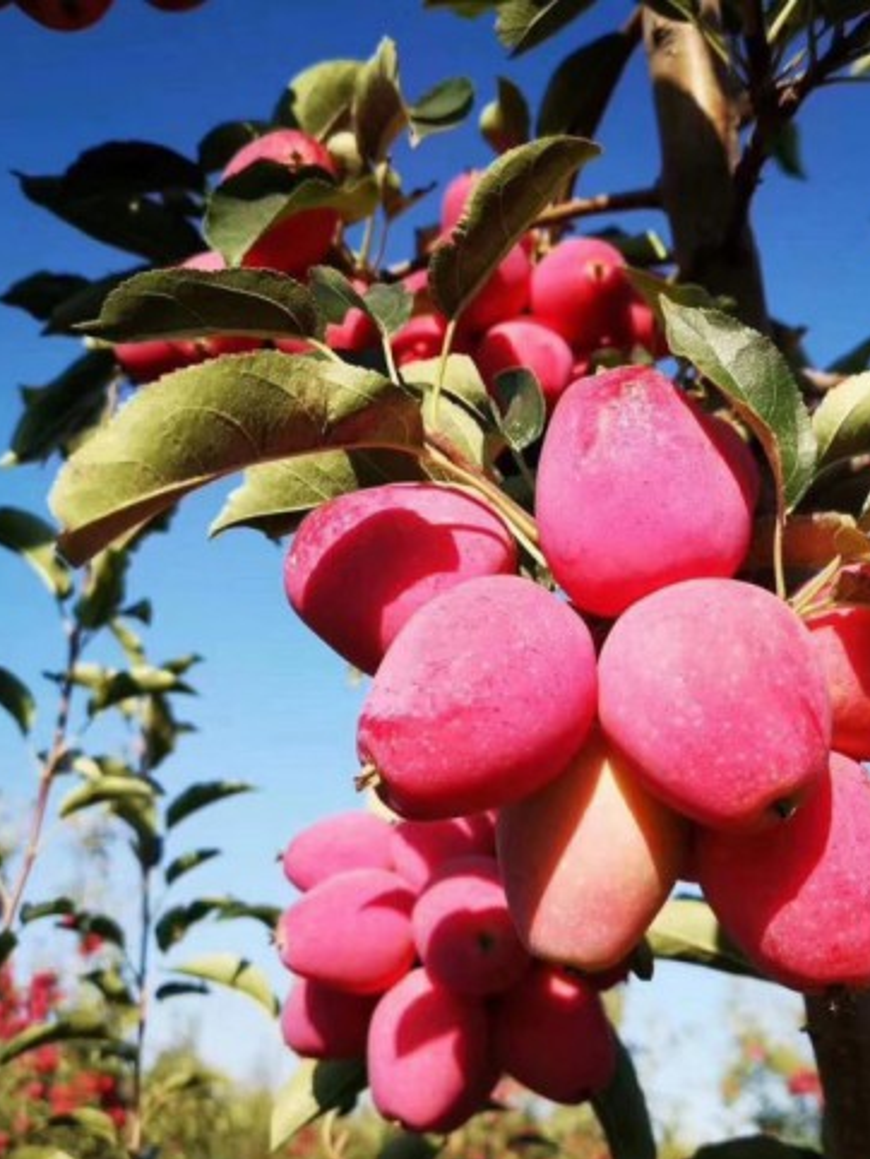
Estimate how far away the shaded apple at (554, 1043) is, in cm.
34.1
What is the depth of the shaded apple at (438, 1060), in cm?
34.6
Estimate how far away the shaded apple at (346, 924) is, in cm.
36.4
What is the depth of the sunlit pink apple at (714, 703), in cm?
19.3
